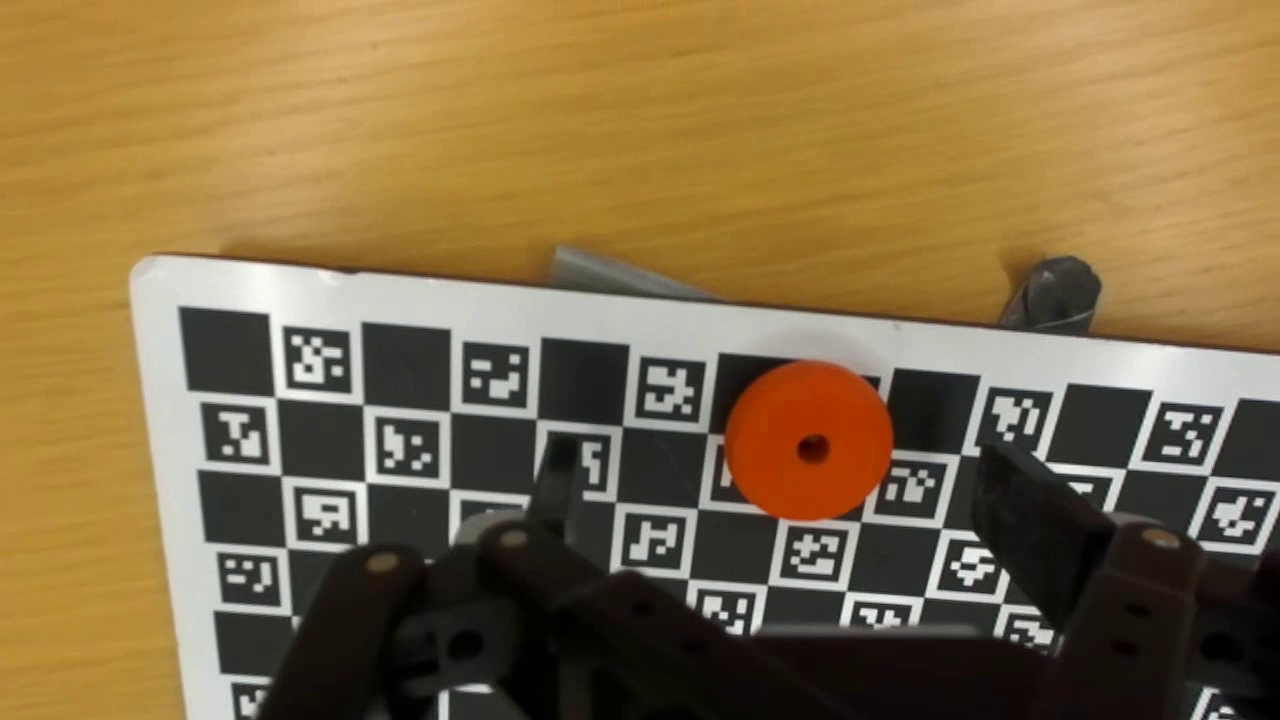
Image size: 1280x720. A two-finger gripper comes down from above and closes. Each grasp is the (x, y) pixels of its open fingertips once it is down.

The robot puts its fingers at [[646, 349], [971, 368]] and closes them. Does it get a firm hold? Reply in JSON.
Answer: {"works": false, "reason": "slips"}

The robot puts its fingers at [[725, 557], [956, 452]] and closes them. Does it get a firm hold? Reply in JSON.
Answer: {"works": false, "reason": "slips"}

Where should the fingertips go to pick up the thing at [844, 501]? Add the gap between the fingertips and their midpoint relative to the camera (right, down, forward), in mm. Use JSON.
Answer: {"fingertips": [[685, 485], [924, 376]], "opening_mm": 59, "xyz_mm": [36, 16, 167]}

